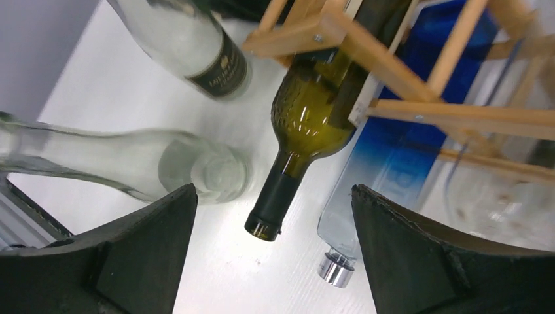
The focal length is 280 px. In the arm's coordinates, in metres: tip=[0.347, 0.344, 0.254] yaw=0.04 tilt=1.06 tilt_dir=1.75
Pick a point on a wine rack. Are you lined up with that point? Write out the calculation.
Wine rack: pixel (319, 27)
Spot straight below the gripper: (319, 198)
Gap right in the image ≈ 0.027 m
Gap up in the image ≈ 0.091 m
Image right, in the arm's axes = (cos(yaw), sin(yaw)) = (cos(0.04), sin(0.04)) = (0.999, 0.040)
Image up, in the arm's axes = (-sin(yaw), cos(yaw)) = (-0.040, 0.999)
Move = gap right × image right + gap up × image up = 0.027 × (0.999, 0.040) + 0.091 × (-0.040, 0.999) = (0.023, 0.092) m
Target = tip + move = (0.347, 0.344) + (0.023, 0.092) = (0.370, 0.436) m
Length of the move = √(0.023² + 0.092²) = 0.095 m
Lined up (within 0.02 m)? 0.095 ≥ 0.02, so no
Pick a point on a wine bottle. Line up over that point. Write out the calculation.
Wine bottle: pixel (324, 78)
Spot straight below the gripper: (319, 198)
Gap right in the image ≈ 0.025 m
Gap up in the image ≈ 0.085 m
Image right, in the arm's axes = (cos(yaw), sin(yaw)) = (cos(0.04), sin(0.04)) = (0.999, 0.040)
Image up, in the arm's axes = (-sin(yaw), cos(yaw)) = (-0.040, 0.999)
Move = gap right × image right + gap up × image up = 0.025 × (0.999, 0.040) + 0.085 × (-0.040, 0.999) = (0.022, 0.086) m
Target = tip + move = (0.347, 0.344) + (0.022, 0.086) = (0.369, 0.430) m
Length of the move = √(0.022² + 0.086²) = 0.089 m
Lined up already (within 0.02 m)? 0.089 ≥ 0.02, so no
